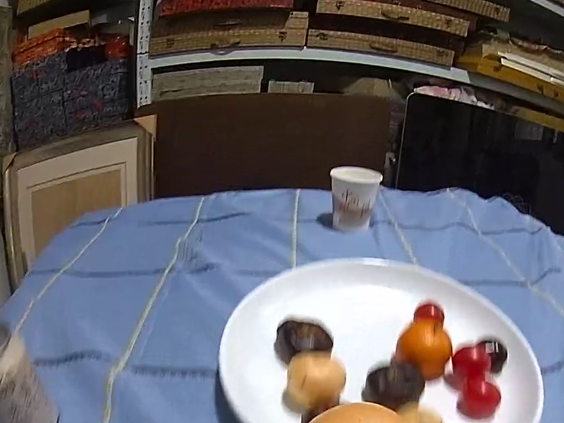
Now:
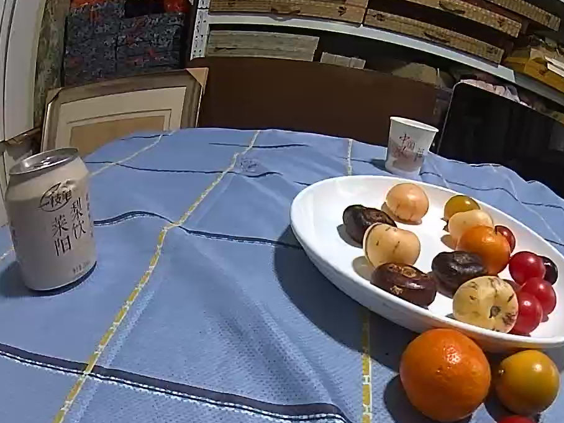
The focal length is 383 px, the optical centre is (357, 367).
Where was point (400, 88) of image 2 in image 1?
[353, 109]
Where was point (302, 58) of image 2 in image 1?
[249, 90]
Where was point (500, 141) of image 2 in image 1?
[464, 141]
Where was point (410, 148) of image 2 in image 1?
[354, 204]
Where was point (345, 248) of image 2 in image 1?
[278, 374]
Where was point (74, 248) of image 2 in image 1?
[32, 422]
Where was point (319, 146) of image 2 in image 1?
[264, 209]
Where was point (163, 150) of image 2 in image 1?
[109, 241]
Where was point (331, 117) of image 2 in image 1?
[286, 147]
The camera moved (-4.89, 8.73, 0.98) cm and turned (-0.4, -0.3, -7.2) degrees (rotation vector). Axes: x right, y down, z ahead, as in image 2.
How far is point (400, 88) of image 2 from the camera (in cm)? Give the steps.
Same point in image 1: (353, 109)
Lens distortion: too large to triangulate
Depth ≈ 109.2 cm
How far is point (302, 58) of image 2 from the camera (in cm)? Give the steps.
Same point in image 1: (249, 90)
Lens distortion: too large to triangulate
Depth ≈ 101.1 cm
